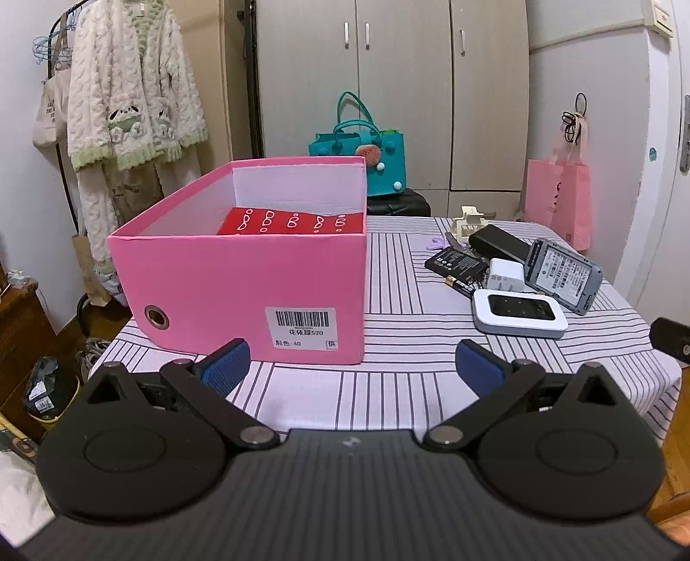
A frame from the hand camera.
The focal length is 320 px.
### Locate the knitted cardigan with one point.
(134, 86)

### Locate an open pink box with one point.
(242, 281)

### Where in the image do you see the striped tabletop, and how far from the camera (in cm)?
(410, 389), 22.5 centimetres

### What's the range from the camera to the point at (263, 288)?
Roughly 21.5 centimetres from the viewpoint.

### Next, the distance between the point at (104, 209) and the point at (114, 321).
It's about 81.3 centimetres.

